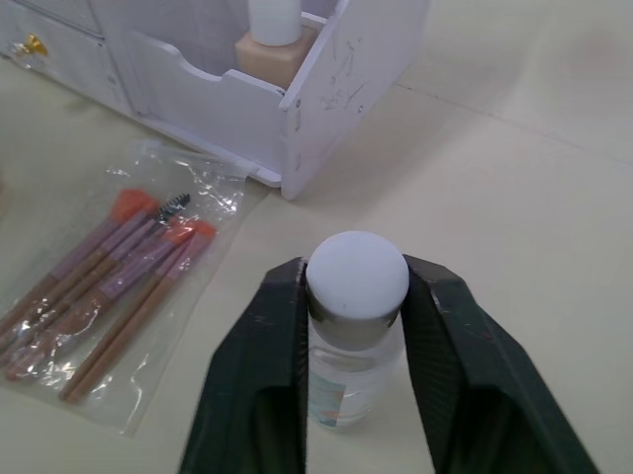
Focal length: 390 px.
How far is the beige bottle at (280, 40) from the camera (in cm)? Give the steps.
True size: about 3.0 cm
Edges: (249, 31), (308, 49)
Apparent size = sqrt((308 - 249)^2 + (49 - 31)^2) = 62 px
Depth = focal length * true size / apparent size = 390 * 3.0 / 62 = 18.9 cm
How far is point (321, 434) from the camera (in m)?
0.156
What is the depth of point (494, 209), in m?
0.232
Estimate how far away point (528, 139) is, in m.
0.271
